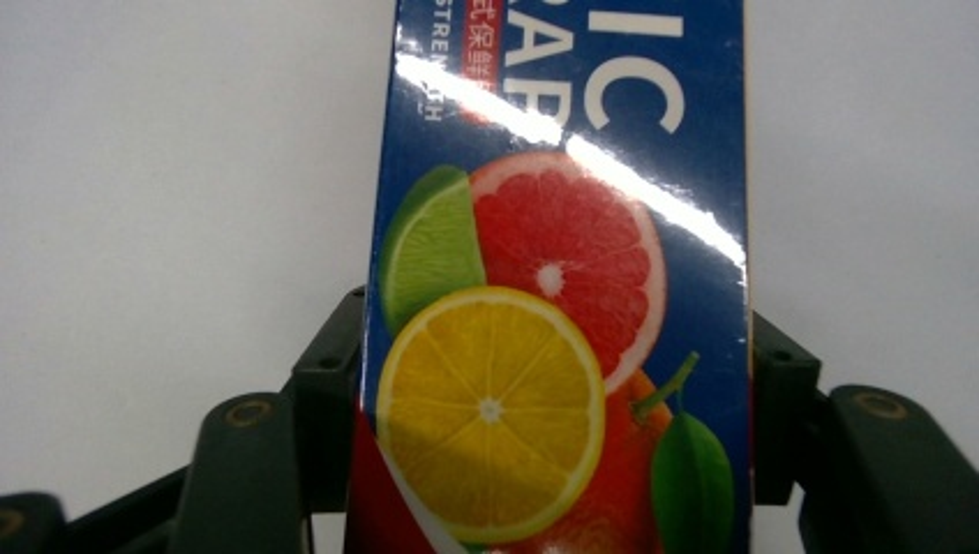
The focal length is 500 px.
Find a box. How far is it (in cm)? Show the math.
Pixel: (552, 442)
Edge pixels: (370, 276), (746, 276)
Size in the image = 746 - 370 = 376 px
Actual size ≈ 5.2 cm
Distance = focal length * actual size / size in the image = 500 * 5.2 / 376 = 6.9 cm
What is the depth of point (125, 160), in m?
0.123
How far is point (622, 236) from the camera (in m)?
0.069
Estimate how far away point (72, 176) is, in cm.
12.2
